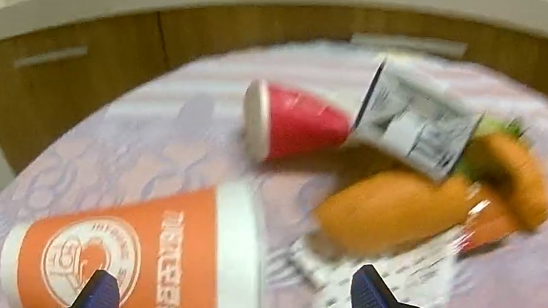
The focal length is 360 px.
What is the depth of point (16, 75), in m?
0.489
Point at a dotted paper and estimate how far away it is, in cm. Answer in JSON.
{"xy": [417, 282], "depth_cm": 15.4}
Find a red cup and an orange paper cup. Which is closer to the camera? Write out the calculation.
Red cup: at (291, 128), depth ≈ 21.5 cm
Orange paper cup: at (148, 278), depth ≈ 13.3 cm
Comparison: 13.3 < 21.5
Closer: orange paper cup
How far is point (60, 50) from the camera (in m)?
0.448
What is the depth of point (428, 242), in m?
0.172
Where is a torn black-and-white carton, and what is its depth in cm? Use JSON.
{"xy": [416, 128], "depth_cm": 15.8}
